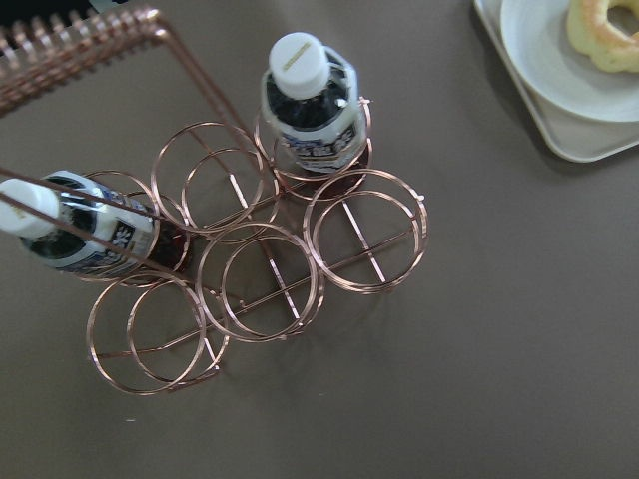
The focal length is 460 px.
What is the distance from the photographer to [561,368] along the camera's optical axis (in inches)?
16.00

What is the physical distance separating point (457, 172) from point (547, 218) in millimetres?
92

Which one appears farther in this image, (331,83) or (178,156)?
(178,156)

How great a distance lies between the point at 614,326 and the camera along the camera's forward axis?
16.06 inches

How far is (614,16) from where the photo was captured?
445mm

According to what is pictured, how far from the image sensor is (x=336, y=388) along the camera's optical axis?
42.2 cm

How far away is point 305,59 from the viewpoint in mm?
247

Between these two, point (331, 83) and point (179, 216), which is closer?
point (331, 83)

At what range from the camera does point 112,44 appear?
211 mm

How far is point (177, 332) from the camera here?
44.5cm

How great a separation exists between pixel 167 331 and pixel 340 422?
18.4cm

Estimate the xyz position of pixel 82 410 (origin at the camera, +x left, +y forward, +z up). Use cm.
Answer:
(22.6, 44.1, -16.0)

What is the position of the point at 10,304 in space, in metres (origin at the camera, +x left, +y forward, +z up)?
(0.311, 0.466, -0.063)

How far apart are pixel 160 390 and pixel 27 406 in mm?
137

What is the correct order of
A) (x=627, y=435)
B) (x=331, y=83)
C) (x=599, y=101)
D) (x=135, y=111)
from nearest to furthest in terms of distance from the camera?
1. (x=331, y=83)
2. (x=627, y=435)
3. (x=599, y=101)
4. (x=135, y=111)

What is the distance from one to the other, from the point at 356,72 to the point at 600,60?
0.224 metres

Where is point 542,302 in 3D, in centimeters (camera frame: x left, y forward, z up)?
(-20.0, 41.7, -5.5)

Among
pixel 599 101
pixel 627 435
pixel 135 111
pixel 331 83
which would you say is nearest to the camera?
pixel 331 83

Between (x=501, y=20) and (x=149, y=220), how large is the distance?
1.205 feet

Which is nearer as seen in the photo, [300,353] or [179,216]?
[300,353]

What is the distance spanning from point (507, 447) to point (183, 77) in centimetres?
47.4

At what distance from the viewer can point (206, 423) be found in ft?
1.405

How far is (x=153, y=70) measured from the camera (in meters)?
0.493
